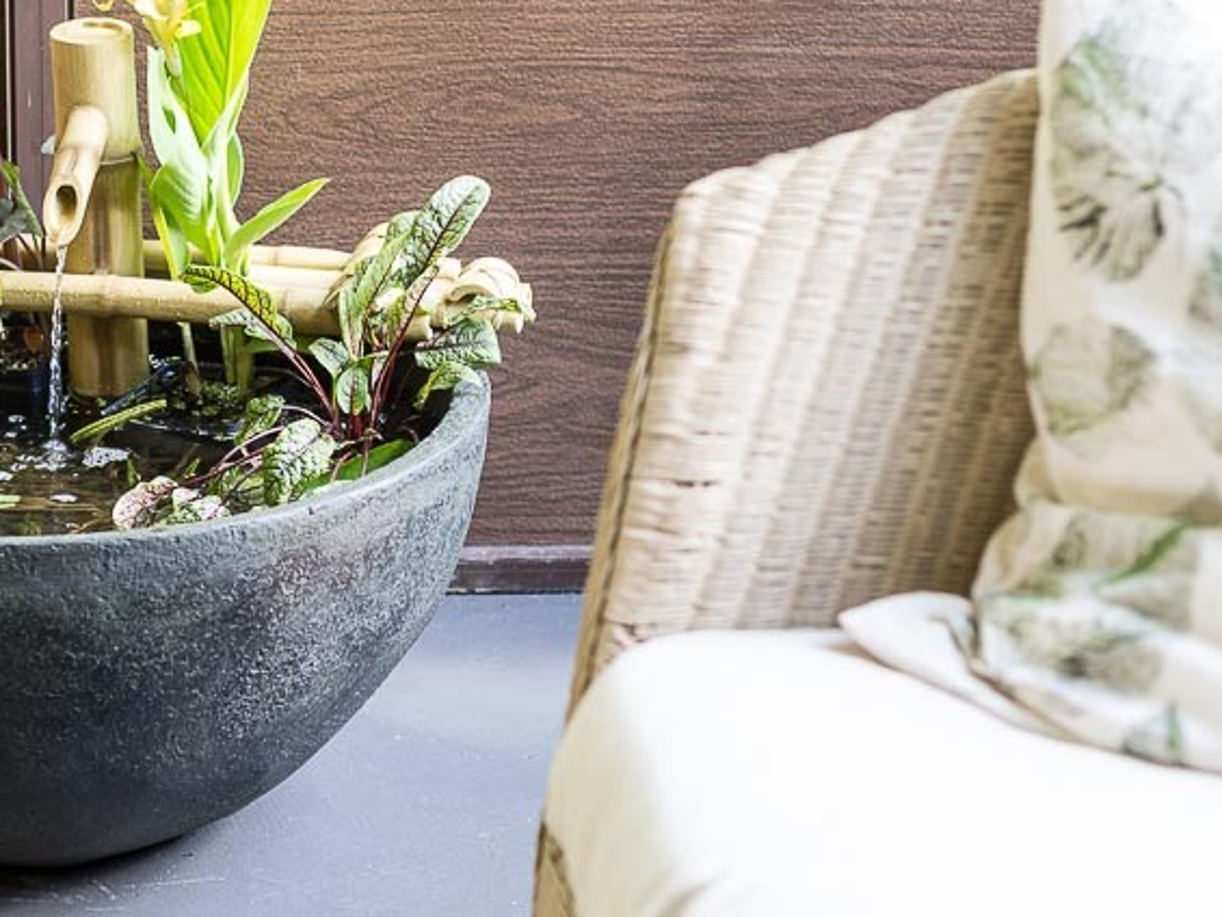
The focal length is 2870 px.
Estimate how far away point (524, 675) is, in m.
2.228
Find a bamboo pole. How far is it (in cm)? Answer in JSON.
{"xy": [40, 293], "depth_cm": 200.9}
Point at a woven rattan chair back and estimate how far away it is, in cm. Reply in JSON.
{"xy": [825, 379], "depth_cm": 150.2}
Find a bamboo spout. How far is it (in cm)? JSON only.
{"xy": [96, 195], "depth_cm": 203.1}
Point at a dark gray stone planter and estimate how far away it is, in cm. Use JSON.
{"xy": [7, 634], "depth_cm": 171.7}
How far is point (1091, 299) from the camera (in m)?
1.463
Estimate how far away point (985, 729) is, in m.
1.441
